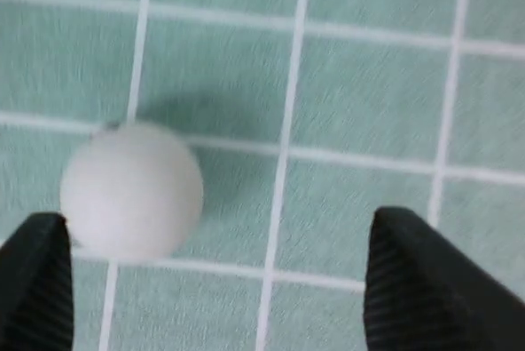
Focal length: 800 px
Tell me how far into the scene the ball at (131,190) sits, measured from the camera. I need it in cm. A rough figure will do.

Roughly 22 centimetres.

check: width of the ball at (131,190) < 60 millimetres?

yes

